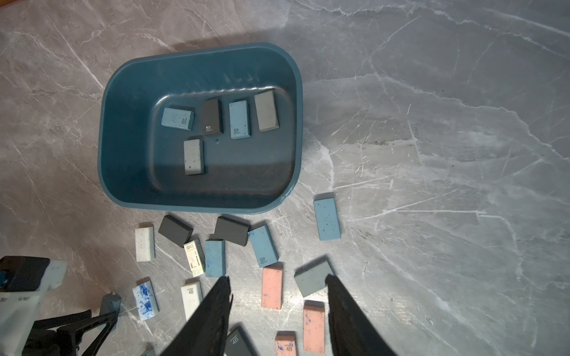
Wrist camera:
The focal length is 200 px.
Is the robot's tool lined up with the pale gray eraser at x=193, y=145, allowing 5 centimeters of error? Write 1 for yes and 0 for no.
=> 0
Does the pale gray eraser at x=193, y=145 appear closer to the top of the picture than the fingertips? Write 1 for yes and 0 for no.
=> 1
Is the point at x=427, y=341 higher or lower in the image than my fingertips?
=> lower
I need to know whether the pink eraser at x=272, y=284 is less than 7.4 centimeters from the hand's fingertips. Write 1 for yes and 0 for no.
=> 0
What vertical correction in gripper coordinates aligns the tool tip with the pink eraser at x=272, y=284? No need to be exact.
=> 5 inches down
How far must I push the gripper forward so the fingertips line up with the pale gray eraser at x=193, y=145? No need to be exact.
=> 8 inches
